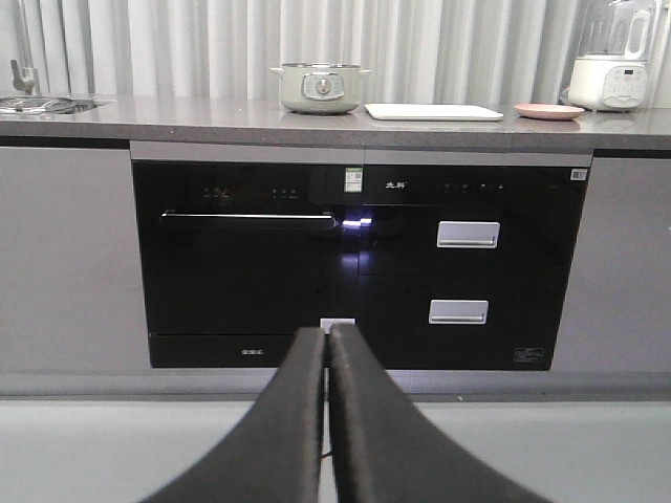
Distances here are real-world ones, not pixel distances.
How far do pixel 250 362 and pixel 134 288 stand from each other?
1.283 ft

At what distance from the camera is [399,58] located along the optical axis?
73.10 inches

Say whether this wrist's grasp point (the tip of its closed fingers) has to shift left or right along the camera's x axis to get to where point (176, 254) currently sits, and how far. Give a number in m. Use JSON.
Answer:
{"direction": "left", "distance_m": 0.393}

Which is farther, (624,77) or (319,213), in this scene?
(624,77)

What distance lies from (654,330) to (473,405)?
0.569m

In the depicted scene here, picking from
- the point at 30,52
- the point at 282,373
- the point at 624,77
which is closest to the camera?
the point at 282,373

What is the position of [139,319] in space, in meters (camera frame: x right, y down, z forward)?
(-0.513, 0.251, 1.462)

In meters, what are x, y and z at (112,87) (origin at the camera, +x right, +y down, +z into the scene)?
(-0.757, -0.513, 1.880)

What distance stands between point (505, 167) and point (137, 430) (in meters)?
1.217

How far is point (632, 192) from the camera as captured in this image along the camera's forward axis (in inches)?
54.02

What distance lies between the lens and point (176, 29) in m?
1.822

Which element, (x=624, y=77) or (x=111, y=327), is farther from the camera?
(x=624, y=77)

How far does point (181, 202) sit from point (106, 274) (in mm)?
295

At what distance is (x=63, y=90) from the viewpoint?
1.869m

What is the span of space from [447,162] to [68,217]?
0.983 metres

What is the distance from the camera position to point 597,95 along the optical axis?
170.5 cm

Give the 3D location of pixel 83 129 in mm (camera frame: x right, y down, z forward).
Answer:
(-587, -246, 1280)

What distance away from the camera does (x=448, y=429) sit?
1.479 m

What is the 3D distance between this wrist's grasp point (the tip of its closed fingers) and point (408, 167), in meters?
1.249

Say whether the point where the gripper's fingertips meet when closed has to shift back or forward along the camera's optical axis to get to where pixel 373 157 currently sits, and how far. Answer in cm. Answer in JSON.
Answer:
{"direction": "forward", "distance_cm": 120.2}

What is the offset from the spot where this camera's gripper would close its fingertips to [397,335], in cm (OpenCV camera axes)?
(21.8, 28.0, 139.5)

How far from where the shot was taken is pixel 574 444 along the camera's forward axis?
142.5cm

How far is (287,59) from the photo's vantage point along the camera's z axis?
6.067 ft

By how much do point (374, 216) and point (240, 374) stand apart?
0.626 meters

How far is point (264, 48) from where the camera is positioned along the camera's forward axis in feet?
6.147

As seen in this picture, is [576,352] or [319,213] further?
[576,352]

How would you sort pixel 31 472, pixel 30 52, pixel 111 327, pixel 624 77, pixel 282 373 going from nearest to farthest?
pixel 282 373, pixel 31 472, pixel 111 327, pixel 624 77, pixel 30 52
